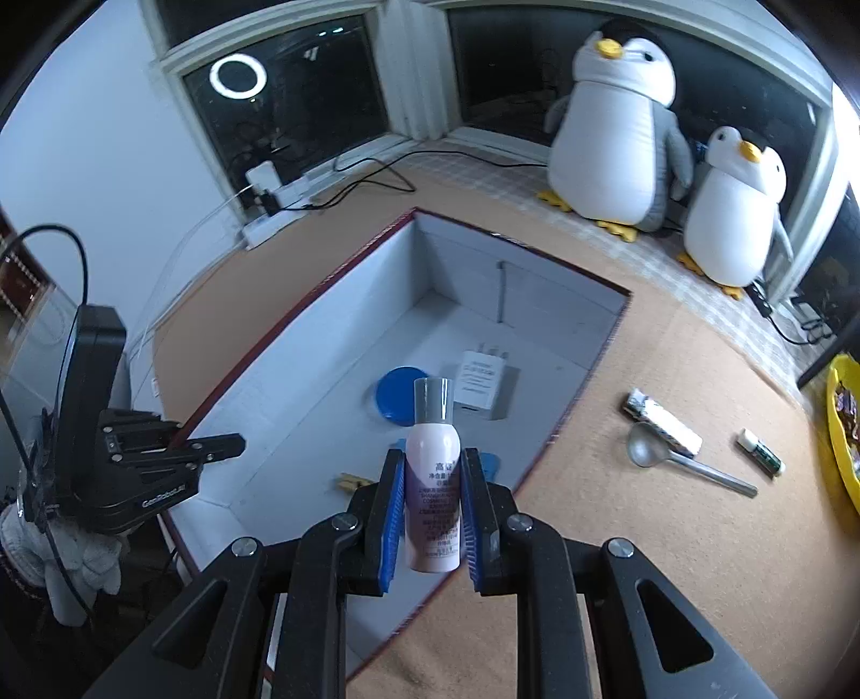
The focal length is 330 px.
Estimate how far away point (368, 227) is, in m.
0.431
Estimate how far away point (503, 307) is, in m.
0.291
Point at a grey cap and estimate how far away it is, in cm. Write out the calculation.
Pixel: (431, 391)
Opposite edges: (433, 377), (433, 422)
Size in pixels = 422 − 377 = 45 px
Real size ≈ 1.8 cm
Distance from the camera = focal length × real size ÷ size in pixels = 330 × 1.8 ÷ 45 = 13.2 cm
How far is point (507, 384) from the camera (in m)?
0.277
